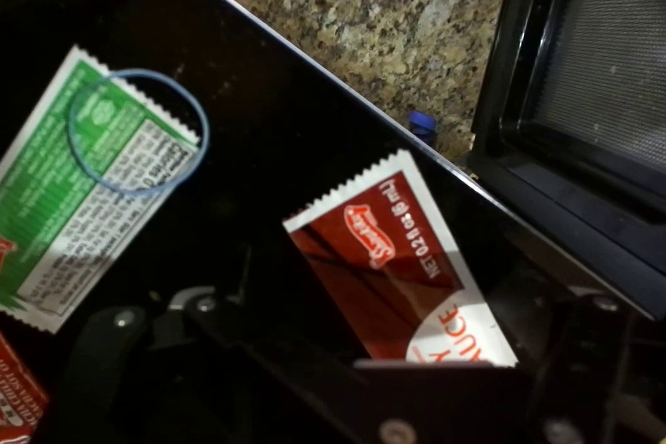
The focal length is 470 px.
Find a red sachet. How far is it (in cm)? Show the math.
Location: (371, 235)
Opposite edges: (344, 316), (461, 255)
Apparent size = √((461 - 344)² + (316 - 255)²) = 132 px
Physical size ≈ 4.5 cm
Distance from the camera = focal length × physical size / apparent size = 470 × 4.5 / 132 = 16.0 cm
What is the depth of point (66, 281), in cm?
15.9
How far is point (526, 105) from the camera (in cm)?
34.9
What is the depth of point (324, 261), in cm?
15.7
